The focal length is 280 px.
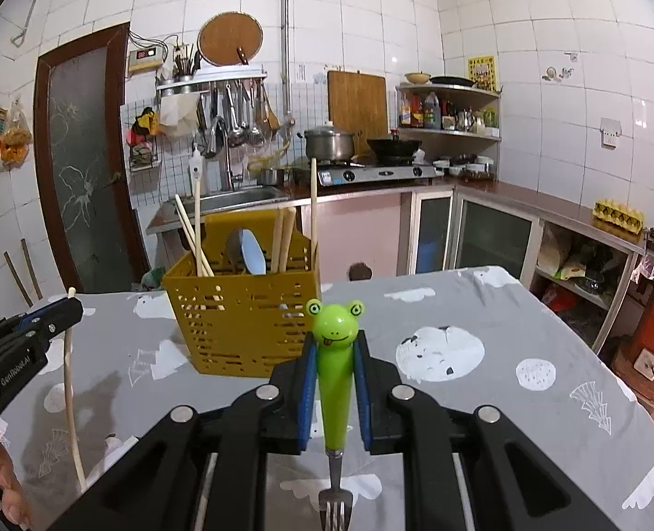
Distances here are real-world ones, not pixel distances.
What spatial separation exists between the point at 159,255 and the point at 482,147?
7.364ft

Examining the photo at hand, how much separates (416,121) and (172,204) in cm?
161.7

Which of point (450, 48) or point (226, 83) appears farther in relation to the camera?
point (450, 48)

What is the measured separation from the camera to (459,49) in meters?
1.540

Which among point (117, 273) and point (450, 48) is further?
point (450, 48)

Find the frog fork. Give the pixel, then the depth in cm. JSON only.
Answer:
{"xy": [335, 377], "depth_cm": 11.0}

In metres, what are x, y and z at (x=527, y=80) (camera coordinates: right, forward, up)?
(1.289, 1.185, 1.206)

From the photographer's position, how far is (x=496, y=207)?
1209mm

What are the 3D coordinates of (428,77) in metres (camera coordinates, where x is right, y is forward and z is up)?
(0.677, 1.512, 1.270)

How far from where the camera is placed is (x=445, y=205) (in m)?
1.461

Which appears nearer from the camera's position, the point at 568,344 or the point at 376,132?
the point at 568,344

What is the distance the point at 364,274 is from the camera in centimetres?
146.3

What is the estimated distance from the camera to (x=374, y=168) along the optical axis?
1.280 meters

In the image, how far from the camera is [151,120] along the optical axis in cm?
101.4

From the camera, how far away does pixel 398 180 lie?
1.363 m

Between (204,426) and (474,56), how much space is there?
2399 mm

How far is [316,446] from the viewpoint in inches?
8.27

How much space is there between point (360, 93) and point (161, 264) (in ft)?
5.310
